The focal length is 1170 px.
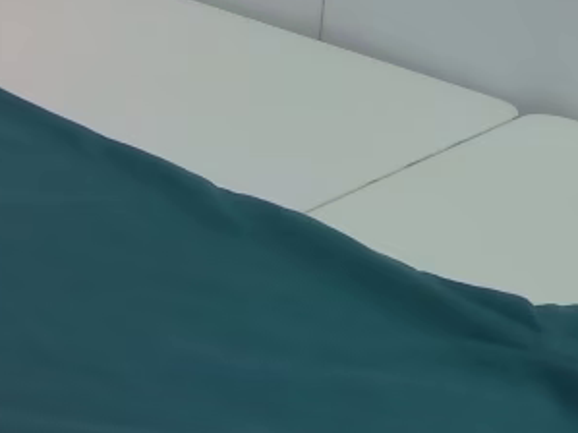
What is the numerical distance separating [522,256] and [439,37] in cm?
32.6

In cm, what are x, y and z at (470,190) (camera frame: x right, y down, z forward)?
(10.5, -1.5, 67.6)

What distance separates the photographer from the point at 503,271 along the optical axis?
0.58m

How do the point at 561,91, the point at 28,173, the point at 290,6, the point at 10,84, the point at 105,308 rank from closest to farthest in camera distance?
the point at 105,308 → the point at 28,173 → the point at 10,84 → the point at 561,91 → the point at 290,6

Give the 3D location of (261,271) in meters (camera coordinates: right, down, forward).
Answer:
(-0.012, 0.025, 0.541)

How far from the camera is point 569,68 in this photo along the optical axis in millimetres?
830

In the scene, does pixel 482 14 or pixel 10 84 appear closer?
pixel 10 84

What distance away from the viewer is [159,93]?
76.8cm

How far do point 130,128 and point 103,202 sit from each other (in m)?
0.12

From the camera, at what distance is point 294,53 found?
897 mm

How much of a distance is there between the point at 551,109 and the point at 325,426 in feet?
1.55

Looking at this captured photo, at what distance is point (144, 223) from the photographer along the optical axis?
57.6 centimetres

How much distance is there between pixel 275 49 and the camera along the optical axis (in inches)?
35.46

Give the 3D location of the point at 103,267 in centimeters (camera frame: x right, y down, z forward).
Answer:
(-8.2, 2.3, 53.0)

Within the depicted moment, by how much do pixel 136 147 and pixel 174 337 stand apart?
0.717ft

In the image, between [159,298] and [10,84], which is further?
[10,84]

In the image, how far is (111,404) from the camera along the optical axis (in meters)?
0.43

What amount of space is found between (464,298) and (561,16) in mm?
365

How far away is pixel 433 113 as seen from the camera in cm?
80.5

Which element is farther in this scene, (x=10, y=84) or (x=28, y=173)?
(x=10, y=84)

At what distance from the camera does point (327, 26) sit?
0.94 metres

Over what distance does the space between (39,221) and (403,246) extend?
177 mm

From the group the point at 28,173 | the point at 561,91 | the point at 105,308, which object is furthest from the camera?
the point at 561,91
